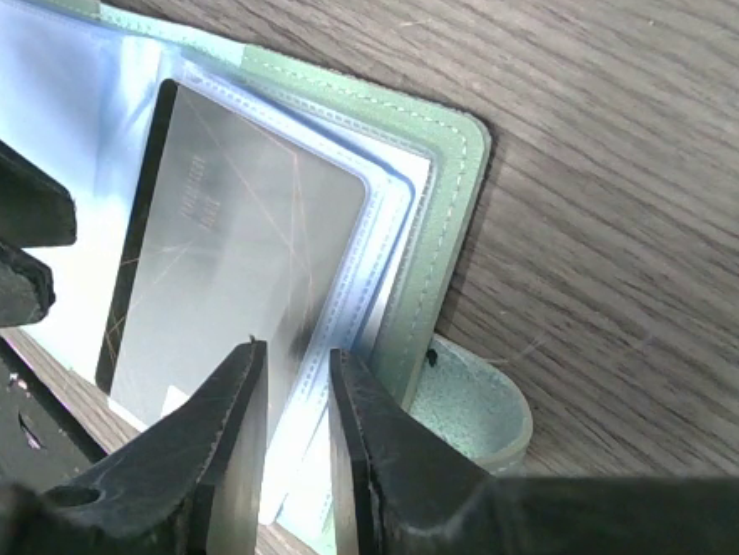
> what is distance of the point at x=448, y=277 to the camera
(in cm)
13.7 centimetres.
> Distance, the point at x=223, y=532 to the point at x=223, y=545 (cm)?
0.2 centimetres.
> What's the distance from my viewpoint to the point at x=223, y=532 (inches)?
3.6 inches.
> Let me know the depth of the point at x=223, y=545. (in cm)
9.3 centimetres.
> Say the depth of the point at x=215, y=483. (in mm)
82 millimetres.
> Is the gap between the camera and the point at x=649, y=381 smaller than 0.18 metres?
Yes.
